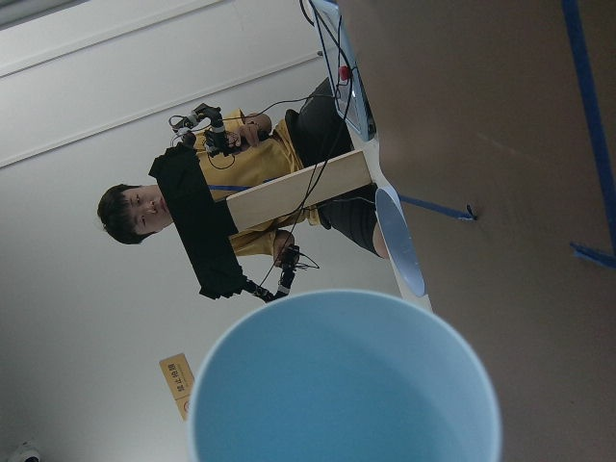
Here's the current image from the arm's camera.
I need to know if the point at <189, 202> is closer than 3 m to the camera. Answer yes or no. Answer: Yes.
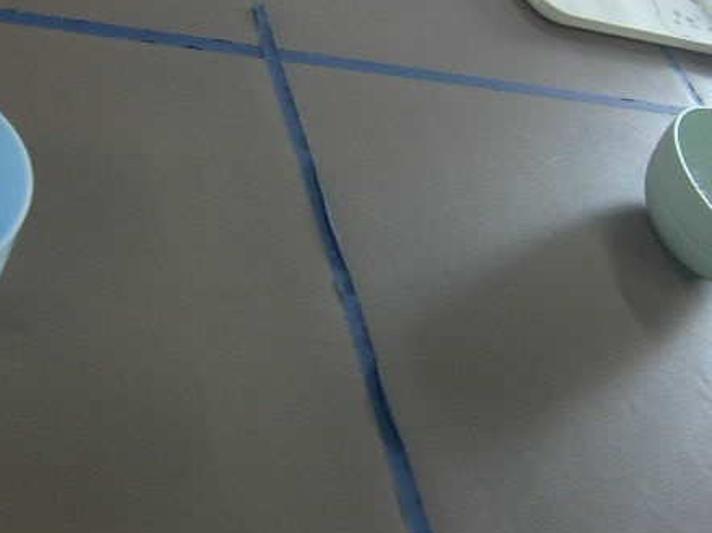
I need to know if the point at <133, 235> is closer than 0.21 m to the camera. Answer yes or no. Answer: No.
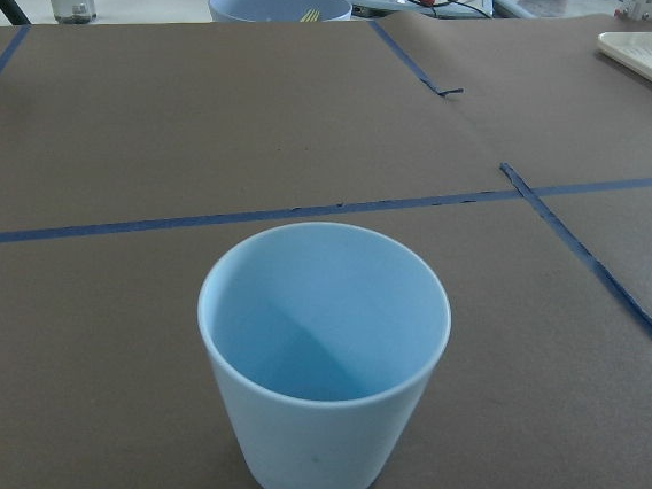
I need to know if the point at <619, 46> is closer than 1.6 m to the camera. Answer yes or no. Answer: Yes.
